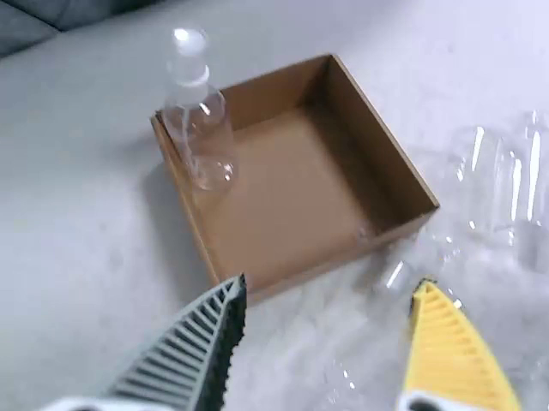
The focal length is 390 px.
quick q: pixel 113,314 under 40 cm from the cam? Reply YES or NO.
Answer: YES
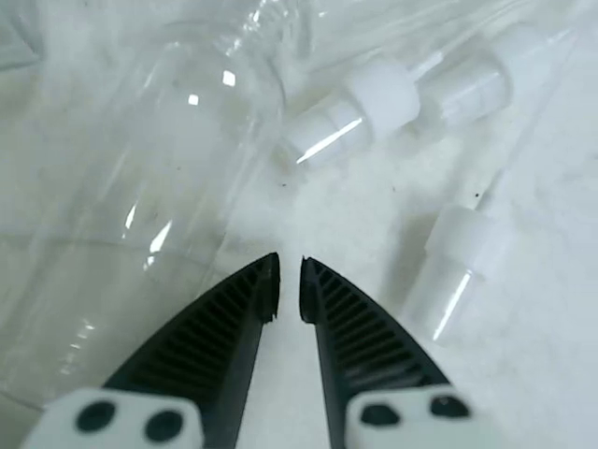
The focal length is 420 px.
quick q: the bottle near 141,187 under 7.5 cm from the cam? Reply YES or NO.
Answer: NO
